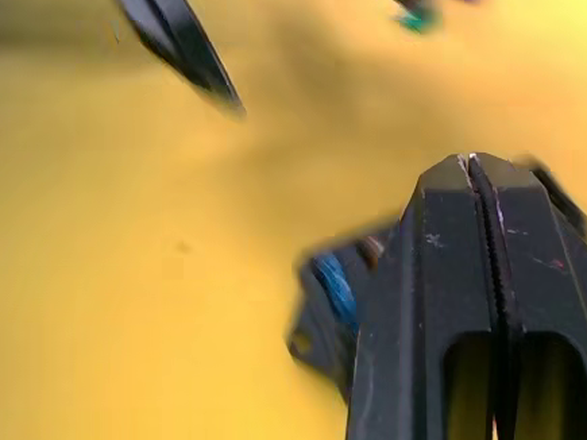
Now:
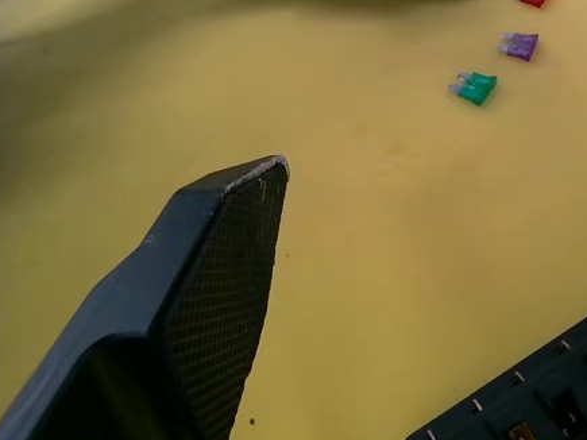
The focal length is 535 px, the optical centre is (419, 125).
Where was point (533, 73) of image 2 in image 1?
[473, 16]
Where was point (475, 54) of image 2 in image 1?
out of view
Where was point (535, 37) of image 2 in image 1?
out of view
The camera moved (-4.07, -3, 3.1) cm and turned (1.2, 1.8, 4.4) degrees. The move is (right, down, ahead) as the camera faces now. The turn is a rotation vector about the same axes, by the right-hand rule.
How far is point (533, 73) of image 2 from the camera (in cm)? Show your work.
Match in image 1: (473, 16)
Lens distortion: small
Corrected for the turn = (473, 16) rotated by (-1.2, -1.8, -4.4) degrees = (448, 25)
Disparity in x = 448 - 533 = -85 px
Pixels from centre = 448 - 419 = 29 px
Depth = (focal length × move right - pixels from centre × move ahead) / disparity = (535 × (-4.07) - 29 × 3.1) / (-85) = (-2177.45 - 89.9) / (-85) = -2267.35 / (-85) = 26.7 cm
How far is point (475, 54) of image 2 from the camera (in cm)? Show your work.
Match in image 1: out of view, so can't triangulate
Depth ≈ 27.5 cm
